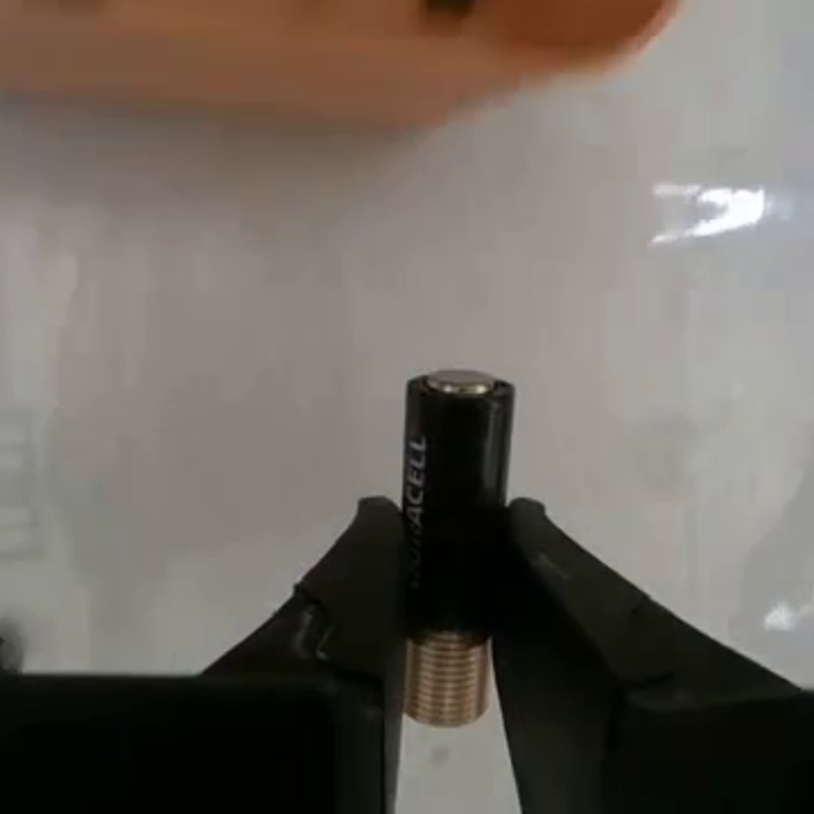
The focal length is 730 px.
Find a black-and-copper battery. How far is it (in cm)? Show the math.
Pixel: (462, 399)
Edge pixels: (446, 725), (461, 372)
Apparent size = sqrt((461 - 446)**2 + (725 - 372)**2) = 353 px
True size ~ 4.8 cm
Depth = focal length * true size / apparent size = 730 * 4.8 / 353 = 9.9 cm
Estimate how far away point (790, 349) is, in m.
0.220
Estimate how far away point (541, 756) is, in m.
0.075
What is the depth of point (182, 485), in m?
0.172
